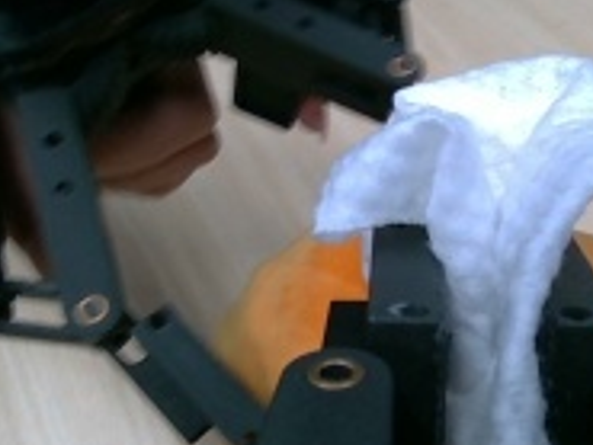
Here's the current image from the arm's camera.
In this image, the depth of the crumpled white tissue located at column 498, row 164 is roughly 0.085 m.
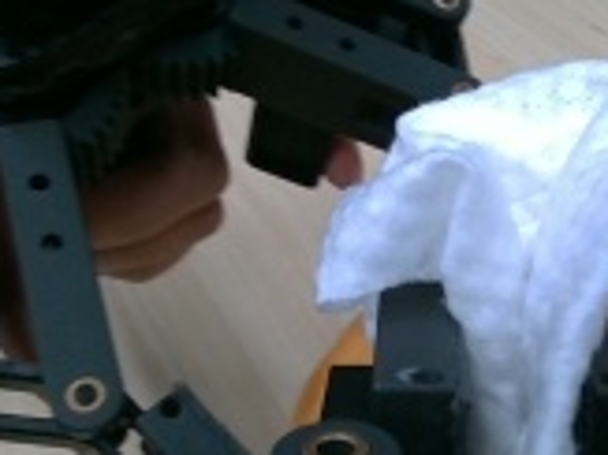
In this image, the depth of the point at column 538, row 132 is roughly 0.084 m.
